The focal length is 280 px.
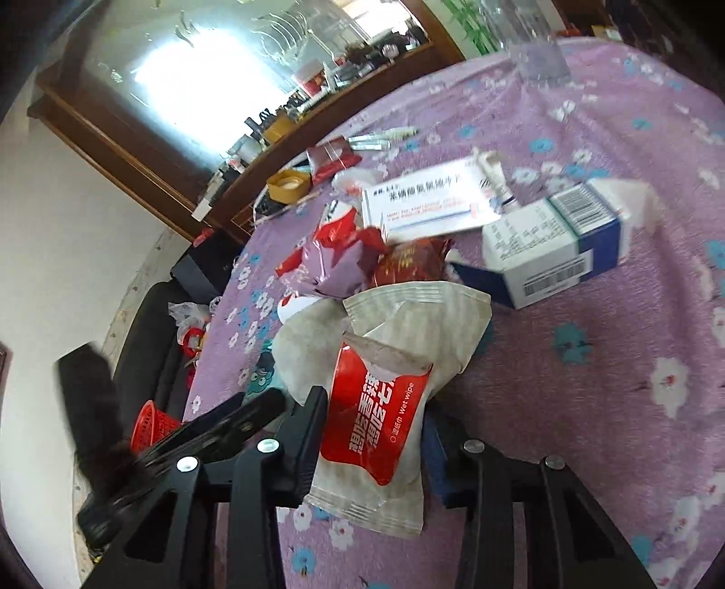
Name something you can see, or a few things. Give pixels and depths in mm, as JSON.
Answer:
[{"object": "blue-and-white medicine box", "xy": [557, 249], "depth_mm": 100}, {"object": "crumpled white wrapper", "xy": [408, 308], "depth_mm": 125}, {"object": "red-and-white wet wipe packet", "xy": [375, 407], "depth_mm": 108}]

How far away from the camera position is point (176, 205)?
1.182m

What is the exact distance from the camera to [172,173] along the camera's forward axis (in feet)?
3.133

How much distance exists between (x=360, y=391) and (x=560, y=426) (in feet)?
0.298

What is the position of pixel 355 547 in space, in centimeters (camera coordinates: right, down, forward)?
(-0.7, 12.7, 11.7)

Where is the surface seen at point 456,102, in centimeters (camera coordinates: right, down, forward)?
(13.9, -33.7, 31.6)

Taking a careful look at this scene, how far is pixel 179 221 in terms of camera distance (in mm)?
1203

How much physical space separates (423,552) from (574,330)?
0.428 feet

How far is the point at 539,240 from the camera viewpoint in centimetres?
10.6

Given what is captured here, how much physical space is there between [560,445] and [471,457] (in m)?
0.056

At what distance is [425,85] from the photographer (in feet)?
1.312

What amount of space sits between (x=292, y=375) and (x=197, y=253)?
1.185 meters

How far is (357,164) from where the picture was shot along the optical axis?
37.9 cm

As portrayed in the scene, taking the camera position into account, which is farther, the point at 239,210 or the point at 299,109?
the point at 239,210

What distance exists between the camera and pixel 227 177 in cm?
90.5

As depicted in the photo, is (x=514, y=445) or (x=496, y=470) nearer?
(x=496, y=470)

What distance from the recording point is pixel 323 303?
0.164 meters
